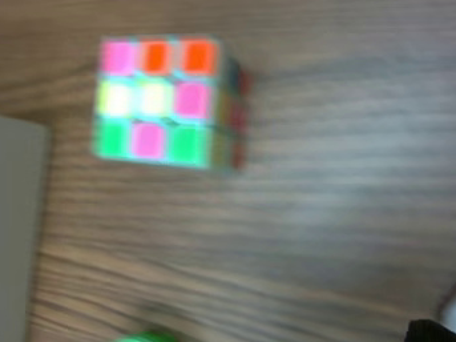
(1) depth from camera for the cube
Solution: 7.5 in
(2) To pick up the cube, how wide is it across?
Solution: 2.9 in
